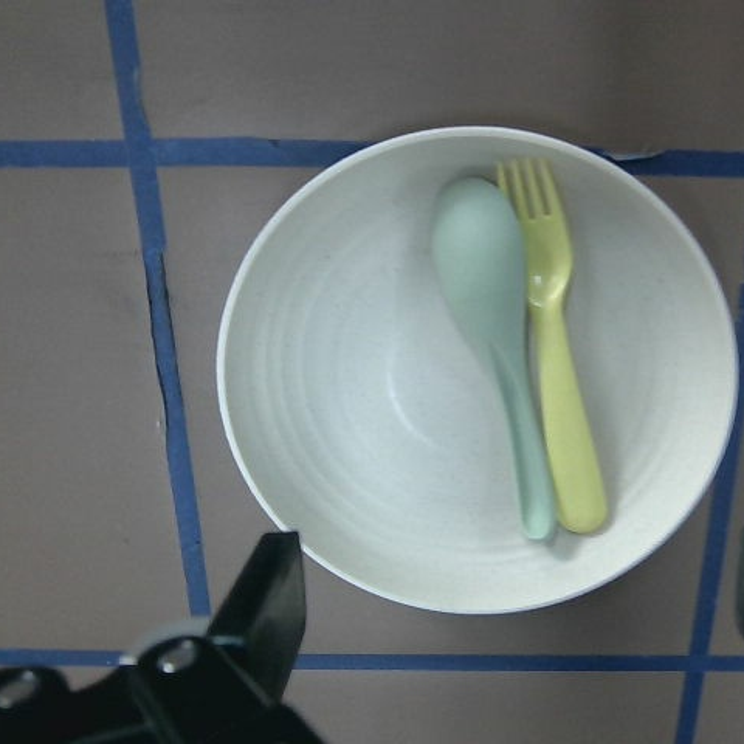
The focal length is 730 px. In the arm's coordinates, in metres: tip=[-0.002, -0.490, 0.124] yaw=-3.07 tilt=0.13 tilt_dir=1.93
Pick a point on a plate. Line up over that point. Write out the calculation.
Plate: at (363, 414)
Where the gripper would land: (489, 355)
Offset right in the picture ≈ -0.053 m
Offset up in the picture ≈ -0.029 m
Picture right, in the arm's axes = (cos(yaw), sin(yaw)) = (cos(-3.07), sin(-3.07)) = (-0.997, -0.072)
Picture up, in the arm's axes = (-sin(yaw), cos(yaw)) = (0.072, -0.997)
Move = offset right × picture right + offset up × picture up = -0.053 × (-0.997, -0.072) + (-0.029) × (0.072, -0.997) = (0.051, 0.033) m
Goal = tip + move = (-0.002, -0.490) + (0.051, 0.033) = (0.049, -0.457) m
Distance to move = √(0.051² + 0.033²) = 0.061 m
Lined up already (within 0.02 m)? 0.061 ≥ 0.02, so no
